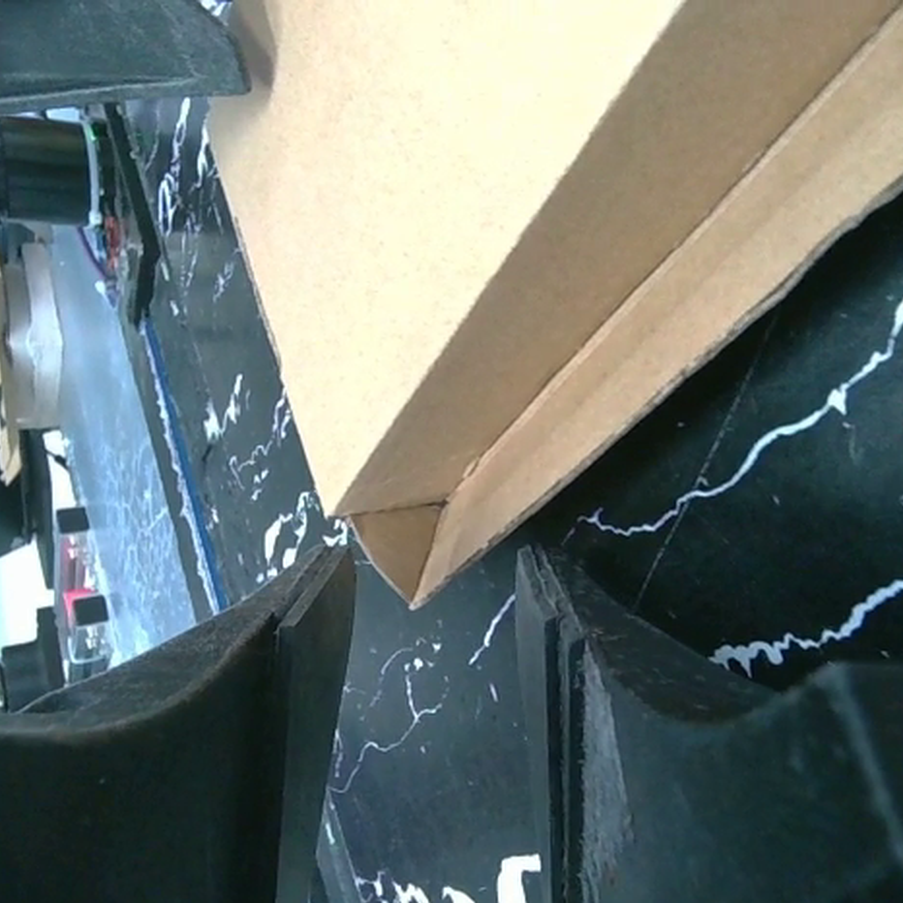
[request] Give me the depth of the thin brown corrugated-cardboard paper box at <512, 212>. Round it.
[reply] 11 cm
[request] Which side would I find the thin brown corrugated-cardboard paper box at <512, 212> on relative to my fingers, left or right?
[reply] Right
